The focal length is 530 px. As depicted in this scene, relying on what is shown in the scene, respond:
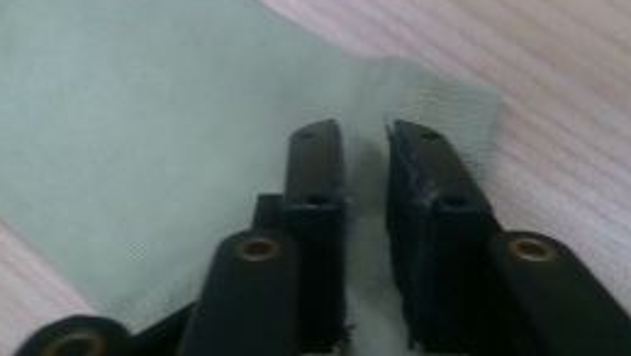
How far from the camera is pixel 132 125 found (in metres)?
0.12

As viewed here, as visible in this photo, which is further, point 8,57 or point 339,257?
point 8,57

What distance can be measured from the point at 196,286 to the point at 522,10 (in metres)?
0.10

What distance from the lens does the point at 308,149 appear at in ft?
0.29

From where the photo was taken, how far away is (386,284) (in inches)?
3.69

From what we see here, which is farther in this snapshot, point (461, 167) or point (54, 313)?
point (54, 313)

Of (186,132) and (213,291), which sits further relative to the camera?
(186,132)

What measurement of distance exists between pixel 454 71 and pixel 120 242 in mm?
84

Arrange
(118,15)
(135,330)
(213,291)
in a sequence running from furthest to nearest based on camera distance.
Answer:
(118,15), (135,330), (213,291)

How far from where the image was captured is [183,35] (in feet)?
0.42

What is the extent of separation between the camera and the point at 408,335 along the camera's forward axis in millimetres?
89

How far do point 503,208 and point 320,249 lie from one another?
56 millimetres

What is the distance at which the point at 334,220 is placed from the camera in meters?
0.07

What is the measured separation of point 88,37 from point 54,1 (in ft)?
0.05

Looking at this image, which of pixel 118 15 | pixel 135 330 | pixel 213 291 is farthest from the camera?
pixel 118 15

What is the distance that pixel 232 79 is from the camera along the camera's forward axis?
4.93 inches

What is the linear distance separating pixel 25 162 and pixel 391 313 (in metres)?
0.09

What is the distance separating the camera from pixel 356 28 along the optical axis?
12.8 centimetres

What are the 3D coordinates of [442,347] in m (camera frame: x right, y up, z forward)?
(0.019, -0.025, 0.080)

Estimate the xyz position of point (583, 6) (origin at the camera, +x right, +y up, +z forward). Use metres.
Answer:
(0.065, 0.042, 0.126)

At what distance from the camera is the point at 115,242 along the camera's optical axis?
0.11m

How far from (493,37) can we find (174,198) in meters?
0.08

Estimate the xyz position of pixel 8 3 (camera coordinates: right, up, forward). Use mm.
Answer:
(-78, 44, 130)
